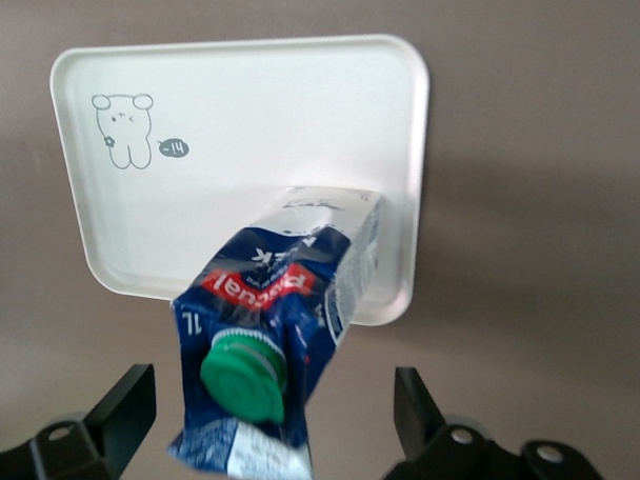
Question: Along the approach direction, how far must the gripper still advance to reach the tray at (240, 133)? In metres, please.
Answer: 0.176 metres

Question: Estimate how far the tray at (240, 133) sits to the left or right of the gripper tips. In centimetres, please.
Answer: 3.9 centimetres left

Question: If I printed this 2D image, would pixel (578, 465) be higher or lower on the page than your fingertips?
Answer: lower

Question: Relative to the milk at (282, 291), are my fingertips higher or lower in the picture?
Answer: lower

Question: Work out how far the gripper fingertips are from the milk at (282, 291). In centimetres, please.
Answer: 3.5 centimetres

